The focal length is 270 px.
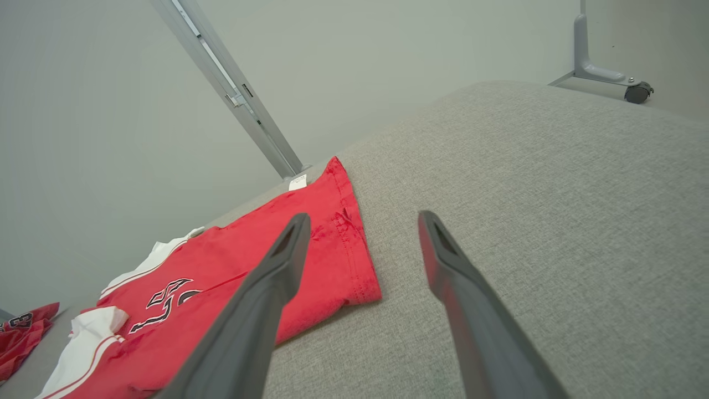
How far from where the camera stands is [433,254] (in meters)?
0.087

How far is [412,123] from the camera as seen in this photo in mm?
410

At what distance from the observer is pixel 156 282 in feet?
1.128

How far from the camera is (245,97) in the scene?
2.085 ft

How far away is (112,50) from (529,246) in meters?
0.754

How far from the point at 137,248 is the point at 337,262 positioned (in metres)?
0.754

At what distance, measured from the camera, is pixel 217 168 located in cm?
69.0

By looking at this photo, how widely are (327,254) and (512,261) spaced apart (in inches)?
5.79

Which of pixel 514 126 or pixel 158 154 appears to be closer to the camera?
pixel 514 126

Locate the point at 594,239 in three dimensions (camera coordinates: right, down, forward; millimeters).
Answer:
(159, 27, 176)

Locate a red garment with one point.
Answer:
(21,333)

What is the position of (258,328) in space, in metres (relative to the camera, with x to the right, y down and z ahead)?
(-0.024, 0.032, 0.067)

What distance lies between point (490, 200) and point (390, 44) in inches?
22.56

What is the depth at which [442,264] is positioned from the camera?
82 mm

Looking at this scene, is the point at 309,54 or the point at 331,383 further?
the point at 309,54

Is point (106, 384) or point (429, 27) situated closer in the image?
point (106, 384)

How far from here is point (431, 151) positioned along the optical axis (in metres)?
0.324

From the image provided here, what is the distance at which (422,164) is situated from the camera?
30.9cm
